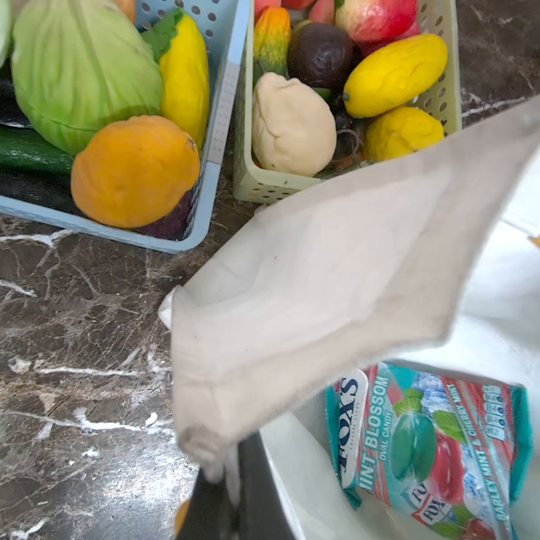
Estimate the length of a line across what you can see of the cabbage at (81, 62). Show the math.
Physical span: about 8.8 cm
Edge pixels: (16, 95), (139, 35)
Span in pixels = sqrt((139 - 16)^2 + (95 - 35)^2) = 137 px
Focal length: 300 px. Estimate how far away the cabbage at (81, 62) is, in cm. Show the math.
Distance = focal length * physical span / span in pixels = 300 * 8.8 / 137 = 19.3 cm
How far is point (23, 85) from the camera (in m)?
0.192
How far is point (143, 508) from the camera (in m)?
0.265
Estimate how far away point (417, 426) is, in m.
0.239
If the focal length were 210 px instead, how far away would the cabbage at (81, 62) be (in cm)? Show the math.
Distance = focal length * physical span / span in pixels = 210 * 8.8 / 137 = 13.5 cm
